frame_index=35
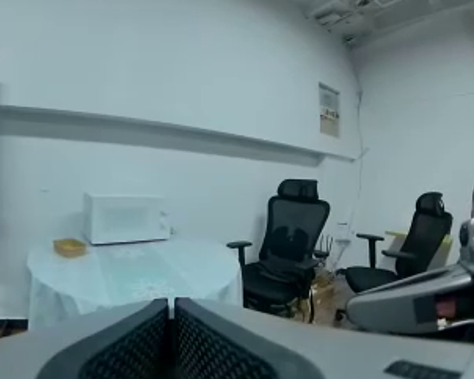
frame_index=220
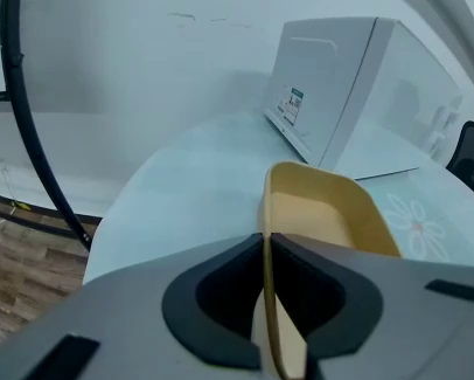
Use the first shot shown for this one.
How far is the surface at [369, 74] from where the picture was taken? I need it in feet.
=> approximately 9.5 feet
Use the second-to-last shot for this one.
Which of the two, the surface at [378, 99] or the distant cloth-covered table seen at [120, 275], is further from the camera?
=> the surface at [378, 99]
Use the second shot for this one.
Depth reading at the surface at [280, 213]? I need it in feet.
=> approximately 0.5 feet
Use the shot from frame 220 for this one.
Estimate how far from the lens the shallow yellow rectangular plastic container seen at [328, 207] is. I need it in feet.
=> approximately 0.6 feet
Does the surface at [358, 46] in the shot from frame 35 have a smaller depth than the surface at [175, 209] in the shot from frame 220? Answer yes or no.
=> no
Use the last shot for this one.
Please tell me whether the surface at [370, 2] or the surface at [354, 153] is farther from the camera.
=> the surface at [370, 2]
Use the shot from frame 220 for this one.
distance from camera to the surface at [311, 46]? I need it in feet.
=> approximately 0.7 feet
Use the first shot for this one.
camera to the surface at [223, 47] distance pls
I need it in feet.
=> approximately 5.6 feet
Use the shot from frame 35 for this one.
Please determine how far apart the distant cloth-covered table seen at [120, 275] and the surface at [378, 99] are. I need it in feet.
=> approximately 11.1 feet
